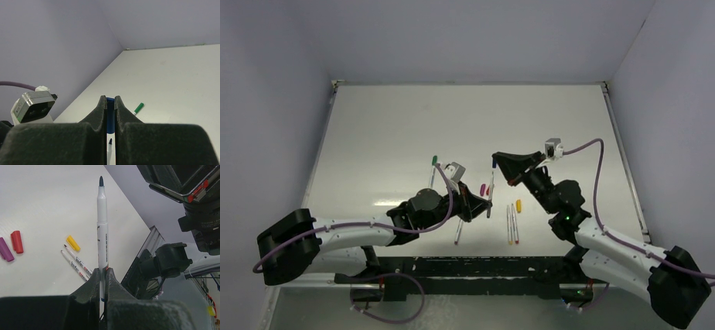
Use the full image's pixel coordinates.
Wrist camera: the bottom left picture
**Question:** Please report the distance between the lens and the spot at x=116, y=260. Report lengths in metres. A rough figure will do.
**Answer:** Somewhere near 0.40 m.

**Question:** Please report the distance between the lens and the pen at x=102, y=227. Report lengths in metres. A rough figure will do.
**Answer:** Somewhere near 0.11 m.

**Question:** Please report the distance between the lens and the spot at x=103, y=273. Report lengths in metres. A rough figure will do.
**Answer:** Somewhere near 0.13 m.

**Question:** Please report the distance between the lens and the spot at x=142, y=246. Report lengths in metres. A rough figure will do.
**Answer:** Somewhere near 0.53 m.

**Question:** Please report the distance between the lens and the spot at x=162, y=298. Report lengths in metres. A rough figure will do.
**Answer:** Somewhere near 0.48 m.

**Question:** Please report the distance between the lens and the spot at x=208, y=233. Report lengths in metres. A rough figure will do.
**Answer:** Somewhere near 0.21 m.

